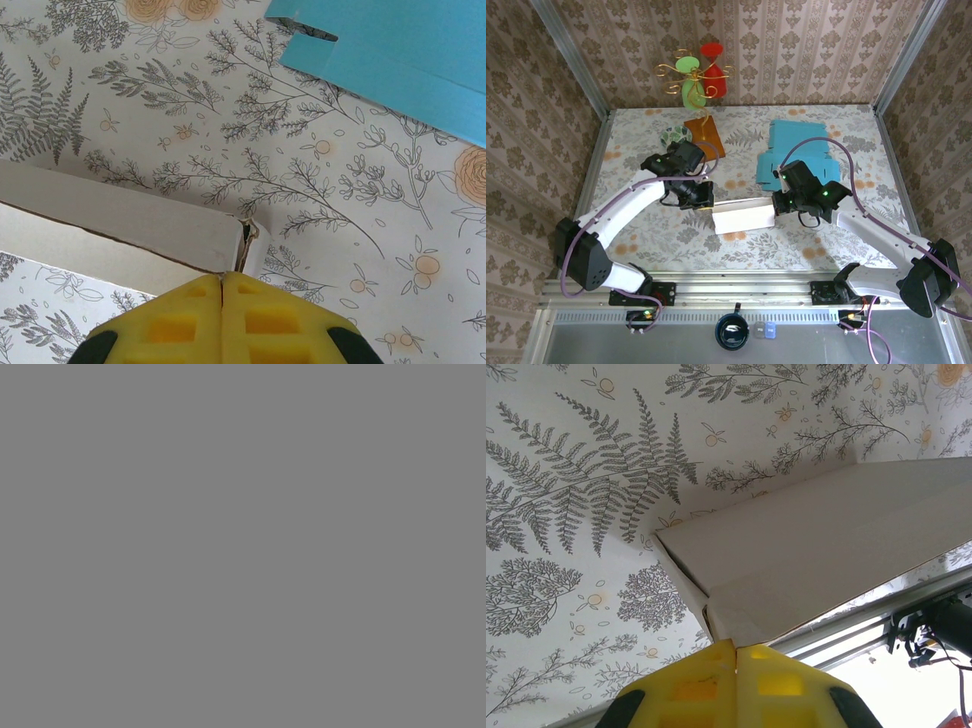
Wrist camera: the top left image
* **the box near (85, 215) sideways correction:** Left: 5.1 centimeters
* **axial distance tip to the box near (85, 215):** 3.9 centimeters
